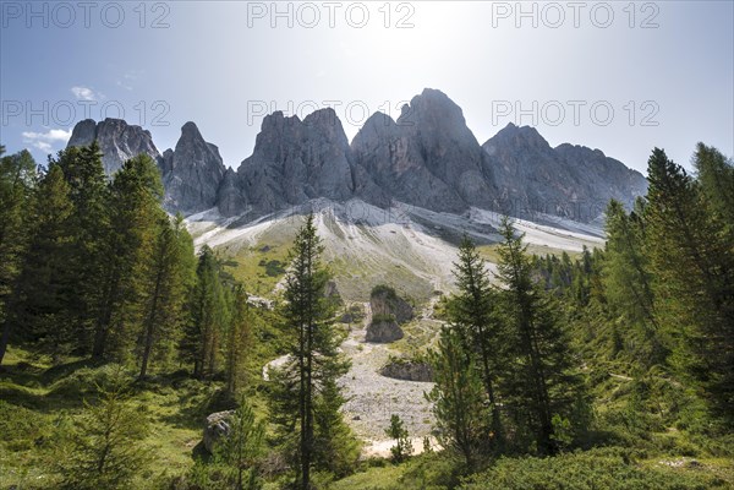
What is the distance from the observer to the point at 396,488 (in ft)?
49.5

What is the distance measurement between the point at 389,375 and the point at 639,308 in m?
29.3

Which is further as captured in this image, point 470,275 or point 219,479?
point 470,275

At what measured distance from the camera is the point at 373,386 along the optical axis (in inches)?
1673

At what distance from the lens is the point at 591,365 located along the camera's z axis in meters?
35.0

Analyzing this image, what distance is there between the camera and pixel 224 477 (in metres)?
14.4

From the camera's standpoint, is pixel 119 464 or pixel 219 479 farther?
pixel 219 479

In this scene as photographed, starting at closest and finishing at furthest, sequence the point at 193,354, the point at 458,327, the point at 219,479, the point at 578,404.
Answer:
the point at 219,479, the point at 578,404, the point at 458,327, the point at 193,354

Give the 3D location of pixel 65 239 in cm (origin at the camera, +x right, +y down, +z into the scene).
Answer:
(-2023, -37, 2377)

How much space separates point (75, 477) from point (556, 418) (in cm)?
1720

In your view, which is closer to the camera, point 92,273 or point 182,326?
point 92,273

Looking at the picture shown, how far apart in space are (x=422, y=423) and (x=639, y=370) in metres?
16.8

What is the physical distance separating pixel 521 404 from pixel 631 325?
21.2 m

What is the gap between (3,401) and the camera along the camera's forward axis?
16266mm

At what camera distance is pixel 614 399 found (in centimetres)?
2600

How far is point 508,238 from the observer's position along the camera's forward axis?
20.9 meters

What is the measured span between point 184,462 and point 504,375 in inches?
661

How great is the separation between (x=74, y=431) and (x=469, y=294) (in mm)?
18572

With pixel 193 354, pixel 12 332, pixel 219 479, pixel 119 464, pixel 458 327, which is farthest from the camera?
pixel 193 354

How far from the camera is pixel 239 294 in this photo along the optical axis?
33.0 metres

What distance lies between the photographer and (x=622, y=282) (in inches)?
1257

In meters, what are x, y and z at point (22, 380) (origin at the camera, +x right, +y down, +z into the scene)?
(-19.93, 7.82, 20.50)

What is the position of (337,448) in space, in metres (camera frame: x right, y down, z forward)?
(-1.56, 10.61, 18.45)
